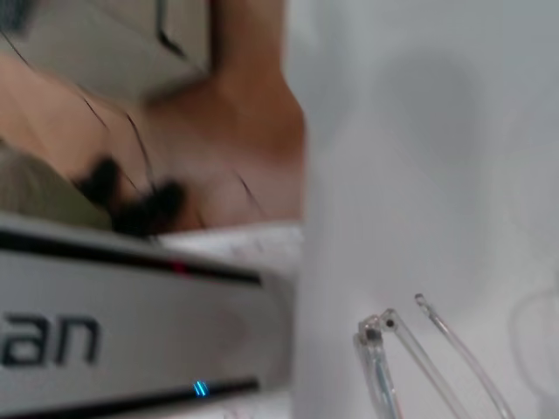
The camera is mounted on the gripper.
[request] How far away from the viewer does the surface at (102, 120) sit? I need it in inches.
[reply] It's 57.6 inches away.
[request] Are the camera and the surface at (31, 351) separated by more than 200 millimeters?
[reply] yep
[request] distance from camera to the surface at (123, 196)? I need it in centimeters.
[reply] It's about 138.3 centimeters away.
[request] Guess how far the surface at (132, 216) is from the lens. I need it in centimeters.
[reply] I'd say 135.4 centimeters.
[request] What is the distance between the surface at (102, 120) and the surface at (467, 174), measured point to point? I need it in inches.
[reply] Around 52.2 inches.
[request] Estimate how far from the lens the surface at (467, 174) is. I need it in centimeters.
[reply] That's 30.8 centimeters.
